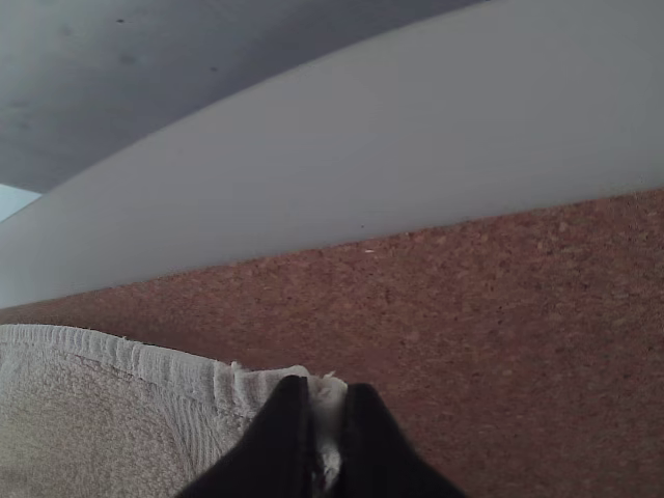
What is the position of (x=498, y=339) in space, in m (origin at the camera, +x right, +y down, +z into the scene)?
(0.034, 0.017, 0.117)

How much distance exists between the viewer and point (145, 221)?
221mm

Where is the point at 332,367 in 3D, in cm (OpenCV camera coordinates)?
(-0.2, 2.6, 13.8)

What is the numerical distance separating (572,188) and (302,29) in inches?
19.40

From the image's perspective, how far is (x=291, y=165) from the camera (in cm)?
18.4

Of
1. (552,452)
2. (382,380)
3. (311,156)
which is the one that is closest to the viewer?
(552,452)

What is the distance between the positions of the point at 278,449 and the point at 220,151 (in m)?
0.158

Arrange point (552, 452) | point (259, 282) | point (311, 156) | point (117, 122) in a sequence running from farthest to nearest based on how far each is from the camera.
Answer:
point (117, 122) → point (311, 156) → point (259, 282) → point (552, 452)

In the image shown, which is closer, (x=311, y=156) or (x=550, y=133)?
(x=550, y=133)

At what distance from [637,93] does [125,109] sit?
0.688 m

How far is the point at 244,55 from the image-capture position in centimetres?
59.8

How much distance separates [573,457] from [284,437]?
0.224 ft

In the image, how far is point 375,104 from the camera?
0.558ft

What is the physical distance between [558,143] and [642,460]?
8.3 cm

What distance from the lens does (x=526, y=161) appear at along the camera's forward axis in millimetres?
141

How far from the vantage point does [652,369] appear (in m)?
0.098

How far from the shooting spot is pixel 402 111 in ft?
0.540

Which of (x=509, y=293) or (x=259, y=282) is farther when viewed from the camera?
(x=259, y=282)

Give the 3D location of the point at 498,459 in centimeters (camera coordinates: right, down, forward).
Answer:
(3.4, 4.3, 11.2)

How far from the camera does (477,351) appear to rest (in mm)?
119

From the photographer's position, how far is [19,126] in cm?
68.2

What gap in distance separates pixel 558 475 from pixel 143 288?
14.2cm
